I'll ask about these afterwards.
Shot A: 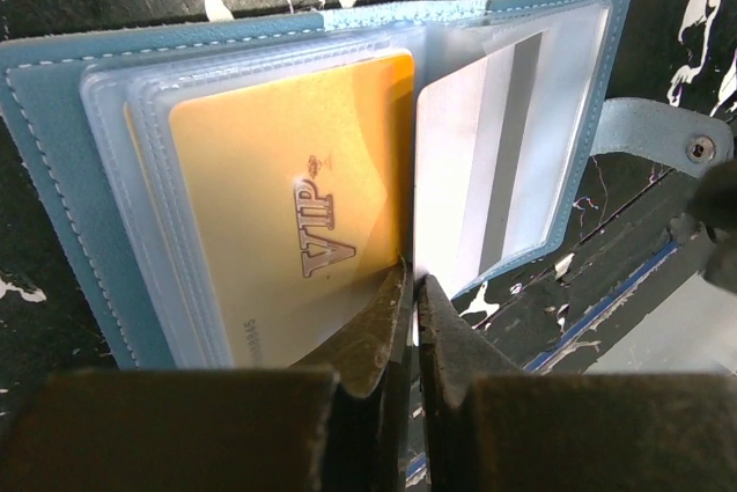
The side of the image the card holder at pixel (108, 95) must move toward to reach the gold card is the right.
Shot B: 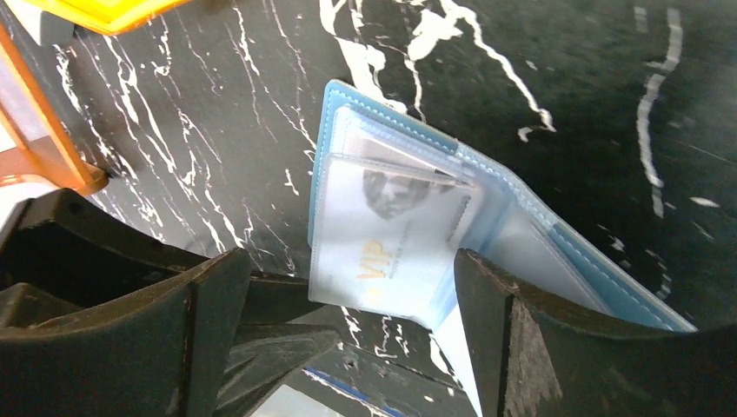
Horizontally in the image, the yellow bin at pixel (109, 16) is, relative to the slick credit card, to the left.
